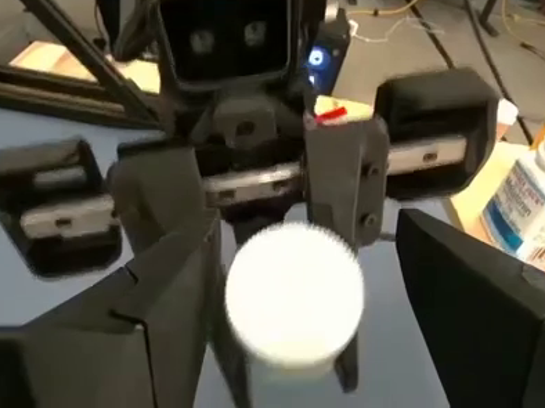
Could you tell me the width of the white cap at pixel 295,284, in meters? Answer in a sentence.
The width of the white cap at pixel 295,284 is 0.025 meters.
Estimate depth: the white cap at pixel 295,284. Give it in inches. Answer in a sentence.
From the lens, the white cap at pixel 295,284 is about 3.3 inches away.
